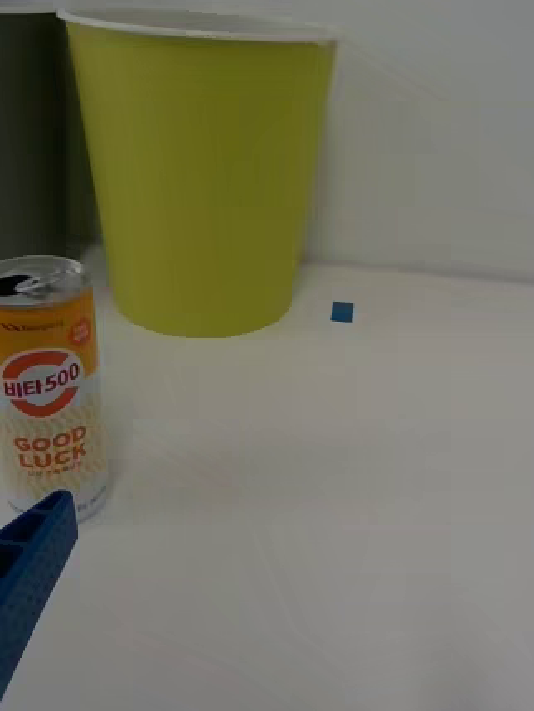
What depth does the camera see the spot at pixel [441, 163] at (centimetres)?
61.1
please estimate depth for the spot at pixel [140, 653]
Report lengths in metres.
0.292
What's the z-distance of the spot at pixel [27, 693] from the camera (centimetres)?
27.5
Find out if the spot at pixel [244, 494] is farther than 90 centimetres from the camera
No.
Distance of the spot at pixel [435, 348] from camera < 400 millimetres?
No.
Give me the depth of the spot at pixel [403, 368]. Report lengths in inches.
19.9
